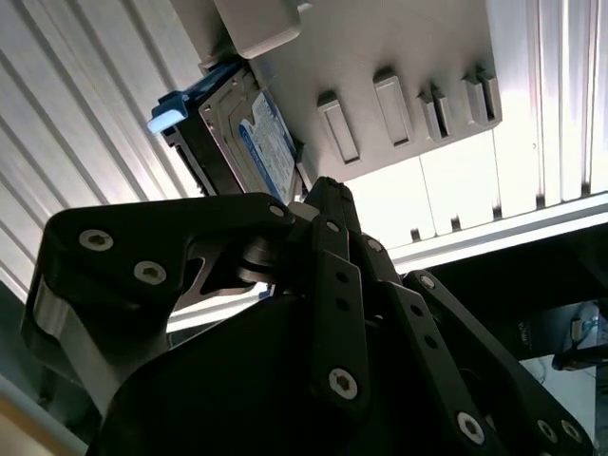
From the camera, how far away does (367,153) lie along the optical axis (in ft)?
1.06

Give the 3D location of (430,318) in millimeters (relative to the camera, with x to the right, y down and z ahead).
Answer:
(32, 23, 94)

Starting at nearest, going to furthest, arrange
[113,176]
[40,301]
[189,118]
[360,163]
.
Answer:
[40,301]
[189,118]
[360,163]
[113,176]

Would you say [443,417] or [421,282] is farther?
[421,282]

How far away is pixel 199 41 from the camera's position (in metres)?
0.28

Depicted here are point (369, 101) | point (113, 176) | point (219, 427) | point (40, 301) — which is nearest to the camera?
point (219, 427)

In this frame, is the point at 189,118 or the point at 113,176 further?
the point at 113,176

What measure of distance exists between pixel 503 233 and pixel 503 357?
31.4 centimetres

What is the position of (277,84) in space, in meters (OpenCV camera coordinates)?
(-0.020, -0.112, 0.295)

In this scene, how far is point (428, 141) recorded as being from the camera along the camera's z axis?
315mm

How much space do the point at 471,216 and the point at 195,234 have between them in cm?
33.1

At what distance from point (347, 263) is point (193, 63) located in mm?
259

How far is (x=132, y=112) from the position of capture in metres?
0.32

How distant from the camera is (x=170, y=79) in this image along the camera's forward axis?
30.2 centimetres

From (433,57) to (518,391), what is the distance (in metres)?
0.26

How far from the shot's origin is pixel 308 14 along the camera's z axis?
27.0 cm

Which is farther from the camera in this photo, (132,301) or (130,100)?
(130,100)

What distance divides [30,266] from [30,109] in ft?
0.61

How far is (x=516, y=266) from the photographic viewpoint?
47.55 inches

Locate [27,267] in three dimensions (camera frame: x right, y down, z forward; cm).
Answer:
(-30.7, 4.6, 41.4)

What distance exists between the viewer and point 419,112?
0.991ft

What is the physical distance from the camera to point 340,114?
11.77 inches

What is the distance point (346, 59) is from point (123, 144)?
0.676 feet
